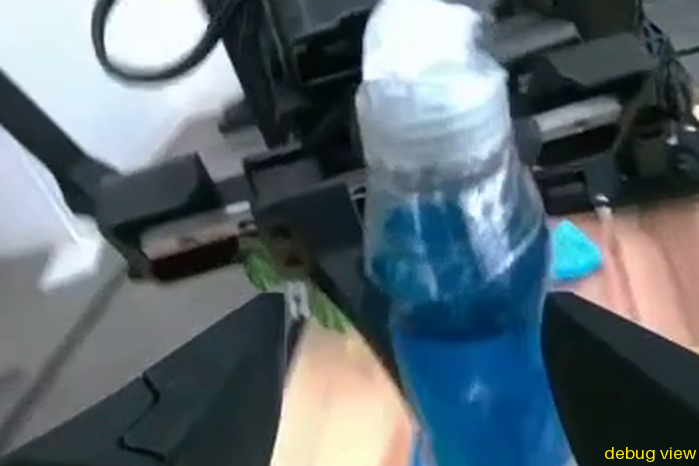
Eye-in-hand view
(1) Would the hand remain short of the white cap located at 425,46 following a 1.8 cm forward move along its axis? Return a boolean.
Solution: True
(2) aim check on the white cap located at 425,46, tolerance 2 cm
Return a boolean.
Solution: False
